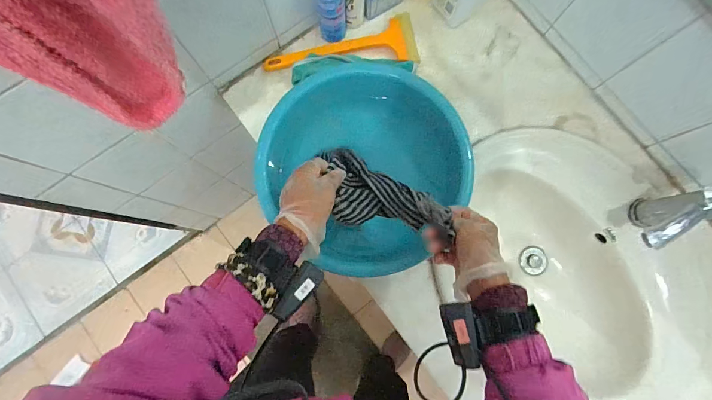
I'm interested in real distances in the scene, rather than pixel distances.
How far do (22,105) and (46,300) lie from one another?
44.56 inches

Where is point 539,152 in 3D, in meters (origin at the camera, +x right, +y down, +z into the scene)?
(0.363, -0.095, 0.674)

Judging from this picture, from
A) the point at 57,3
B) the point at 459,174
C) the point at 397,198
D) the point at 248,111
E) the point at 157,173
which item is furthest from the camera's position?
the point at 157,173

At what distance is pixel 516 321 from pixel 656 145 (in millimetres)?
552

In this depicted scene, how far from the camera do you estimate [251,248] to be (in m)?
0.37

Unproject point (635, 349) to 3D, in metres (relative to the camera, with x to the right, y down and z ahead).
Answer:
(0.509, 0.272, 0.618)

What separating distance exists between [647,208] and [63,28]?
83.6 cm

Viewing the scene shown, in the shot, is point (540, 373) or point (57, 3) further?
point (540, 373)

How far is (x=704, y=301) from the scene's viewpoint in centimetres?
61.2

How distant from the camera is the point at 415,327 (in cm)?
61.0

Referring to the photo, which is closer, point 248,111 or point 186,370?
point 186,370

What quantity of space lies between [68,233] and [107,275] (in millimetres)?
214

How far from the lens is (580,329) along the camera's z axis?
68.3 centimetres

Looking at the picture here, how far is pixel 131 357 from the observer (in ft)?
0.89

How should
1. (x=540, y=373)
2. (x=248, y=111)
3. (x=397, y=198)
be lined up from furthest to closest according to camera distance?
1. (x=248, y=111)
2. (x=397, y=198)
3. (x=540, y=373)

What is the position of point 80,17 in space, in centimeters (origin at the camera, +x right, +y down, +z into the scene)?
(-22.7, -15.0, 28.2)

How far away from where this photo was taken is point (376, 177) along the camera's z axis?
0.50m

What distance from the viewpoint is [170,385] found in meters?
0.27

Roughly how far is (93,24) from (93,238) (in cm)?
124.4

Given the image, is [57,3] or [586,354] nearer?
[57,3]

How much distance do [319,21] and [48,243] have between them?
130.2 cm

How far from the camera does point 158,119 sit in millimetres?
404

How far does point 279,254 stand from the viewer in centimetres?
37.7
